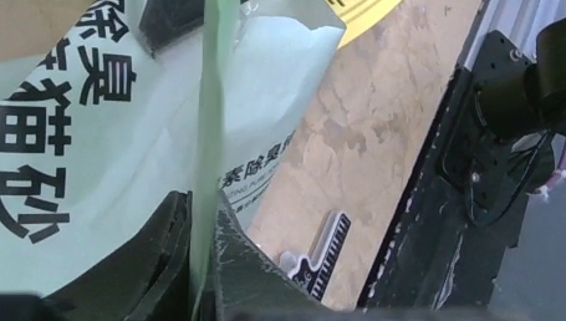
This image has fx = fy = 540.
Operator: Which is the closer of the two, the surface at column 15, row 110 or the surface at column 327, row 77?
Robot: That's the surface at column 15, row 110.
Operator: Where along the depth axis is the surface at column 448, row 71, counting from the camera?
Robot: 56.3 cm, roughly.
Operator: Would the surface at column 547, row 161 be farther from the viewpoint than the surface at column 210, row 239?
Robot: Yes.
